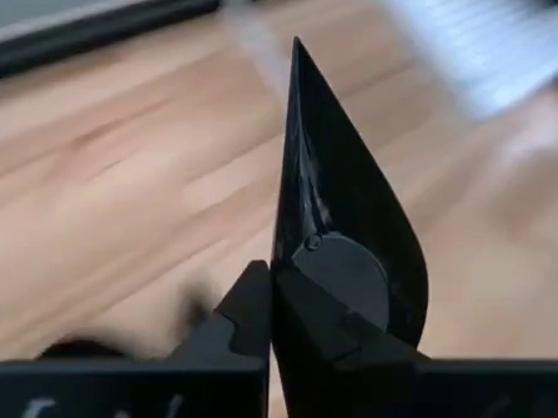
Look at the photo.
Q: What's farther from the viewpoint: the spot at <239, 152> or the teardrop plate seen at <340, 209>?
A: The spot at <239, 152>.
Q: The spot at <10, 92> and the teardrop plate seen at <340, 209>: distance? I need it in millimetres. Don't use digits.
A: Two hundred seventy-three millimetres.
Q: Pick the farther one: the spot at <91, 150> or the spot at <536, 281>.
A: The spot at <536, 281>.
